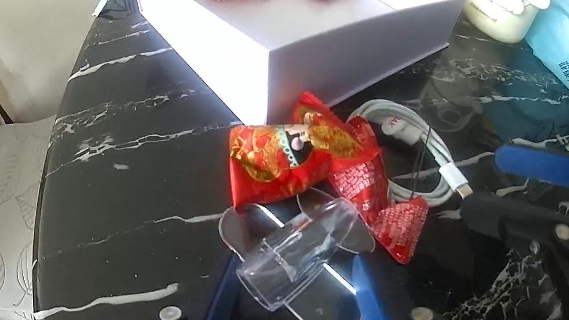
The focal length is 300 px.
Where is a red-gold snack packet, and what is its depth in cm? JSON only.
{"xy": [276, 163], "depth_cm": 12.2}
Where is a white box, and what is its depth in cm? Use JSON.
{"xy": [259, 49], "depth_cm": 11.8}
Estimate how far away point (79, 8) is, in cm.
41.4
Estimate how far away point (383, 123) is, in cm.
17.0
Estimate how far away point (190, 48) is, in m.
0.176
